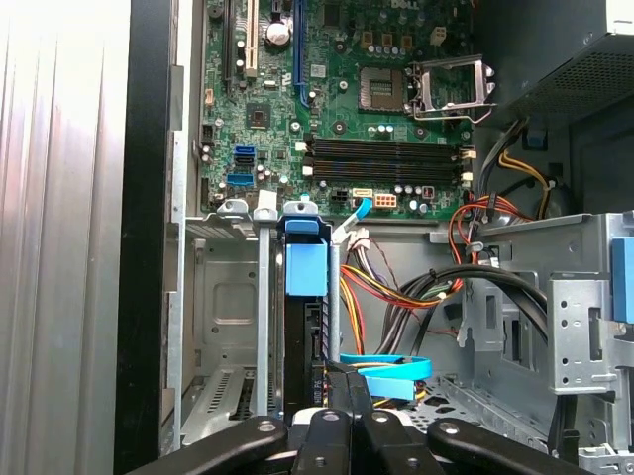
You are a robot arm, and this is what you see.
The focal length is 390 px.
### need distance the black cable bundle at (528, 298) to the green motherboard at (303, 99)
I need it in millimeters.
233 millimetres

